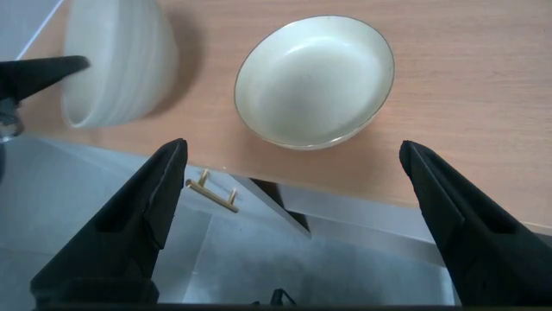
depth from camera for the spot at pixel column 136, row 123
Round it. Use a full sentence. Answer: The camera sees the spot at pixel column 136, row 123 at a depth of 14 inches.
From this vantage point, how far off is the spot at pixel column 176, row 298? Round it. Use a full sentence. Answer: From the lens, the spot at pixel column 176, row 298 is about 40 inches away.
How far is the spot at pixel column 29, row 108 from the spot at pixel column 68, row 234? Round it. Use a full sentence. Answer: The distance from the spot at pixel column 29, row 108 to the spot at pixel column 68, row 234 is 10 inches.
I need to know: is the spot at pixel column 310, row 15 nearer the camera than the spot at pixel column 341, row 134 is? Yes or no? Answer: No.
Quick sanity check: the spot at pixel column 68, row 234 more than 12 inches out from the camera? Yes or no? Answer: Yes.
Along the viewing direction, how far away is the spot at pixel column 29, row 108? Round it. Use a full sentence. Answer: From the lens, the spot at pixel column 29, row 108 is about 17 inches away.
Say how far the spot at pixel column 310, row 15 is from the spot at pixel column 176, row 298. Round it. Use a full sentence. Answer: As the crow flies, the spot at pixel column 310, row 15 to the spot at pixel column 176, row 298 is 42 inches.
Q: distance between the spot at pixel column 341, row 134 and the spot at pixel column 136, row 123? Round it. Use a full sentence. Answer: The straight-line distance between the spot at pixel column 341, row 134 and the spot at pixel column 136, row 123 is 10 inches.
